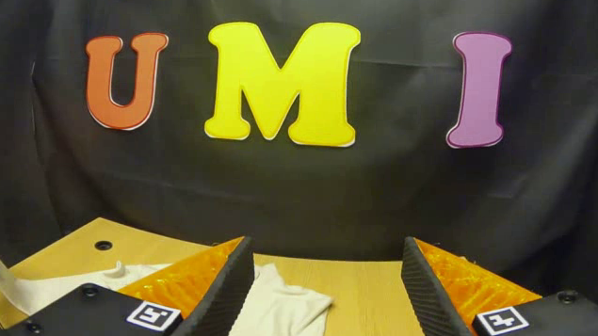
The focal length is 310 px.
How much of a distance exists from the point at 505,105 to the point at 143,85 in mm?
1029

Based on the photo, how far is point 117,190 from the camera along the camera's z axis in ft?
2.88

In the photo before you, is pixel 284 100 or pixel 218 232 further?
pixel 218 232

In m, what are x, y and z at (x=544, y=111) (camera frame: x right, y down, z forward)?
(0.698, -0.152, 0.636)

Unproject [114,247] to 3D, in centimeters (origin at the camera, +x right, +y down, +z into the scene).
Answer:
(-56.3, 29.6, 77.2)

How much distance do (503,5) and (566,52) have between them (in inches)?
10.56

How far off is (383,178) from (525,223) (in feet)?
1.69

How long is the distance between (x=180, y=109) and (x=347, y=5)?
555 millimetres

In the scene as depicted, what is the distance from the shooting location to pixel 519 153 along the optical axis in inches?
27.00

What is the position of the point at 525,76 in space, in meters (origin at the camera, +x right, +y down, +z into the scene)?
(0.620, -0.261, 0.620)

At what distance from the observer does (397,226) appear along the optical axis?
0.80 m

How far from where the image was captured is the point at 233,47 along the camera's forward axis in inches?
28.05

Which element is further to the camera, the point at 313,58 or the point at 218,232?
the point at 218,232

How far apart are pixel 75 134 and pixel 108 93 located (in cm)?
23.2

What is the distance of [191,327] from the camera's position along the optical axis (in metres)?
0.08

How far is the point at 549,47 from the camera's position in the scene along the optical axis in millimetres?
578

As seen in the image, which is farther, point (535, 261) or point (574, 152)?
point (535, 261)

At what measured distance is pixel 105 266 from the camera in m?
0.67

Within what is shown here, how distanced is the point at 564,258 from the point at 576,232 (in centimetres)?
10.7

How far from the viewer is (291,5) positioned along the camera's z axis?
676mm

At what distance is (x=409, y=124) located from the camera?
710mm
